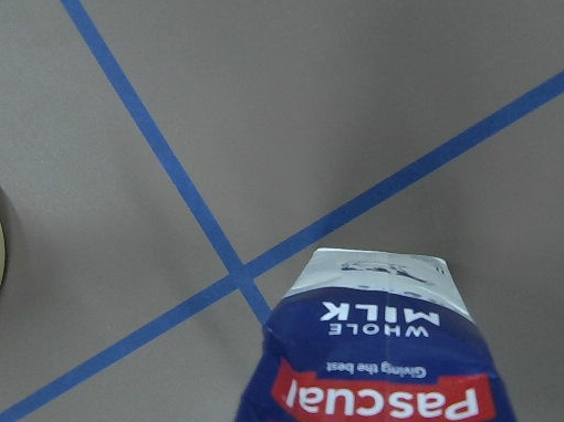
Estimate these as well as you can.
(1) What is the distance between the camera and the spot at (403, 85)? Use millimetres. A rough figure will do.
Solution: 278 mm
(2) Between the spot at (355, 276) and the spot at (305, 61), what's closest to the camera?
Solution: The spot at (355, 276)
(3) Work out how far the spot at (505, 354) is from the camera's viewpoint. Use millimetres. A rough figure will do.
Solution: 281 mm
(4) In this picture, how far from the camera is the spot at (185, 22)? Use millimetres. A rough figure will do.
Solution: 297 mm
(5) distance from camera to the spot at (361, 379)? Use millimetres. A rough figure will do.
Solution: 133 mm
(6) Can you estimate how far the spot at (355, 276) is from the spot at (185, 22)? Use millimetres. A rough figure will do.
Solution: 186 mm
